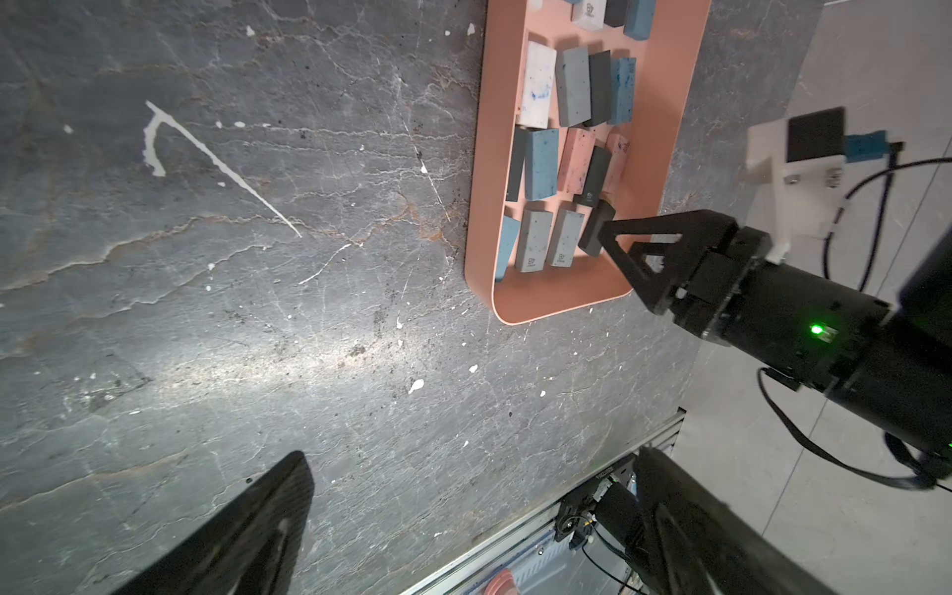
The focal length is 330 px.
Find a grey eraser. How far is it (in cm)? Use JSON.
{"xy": [537, 219], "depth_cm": 24.7}
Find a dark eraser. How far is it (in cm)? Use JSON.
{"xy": [586, 240], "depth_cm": 28.8}
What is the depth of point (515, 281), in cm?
25.6
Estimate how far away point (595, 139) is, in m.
0.252
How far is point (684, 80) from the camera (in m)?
0.256
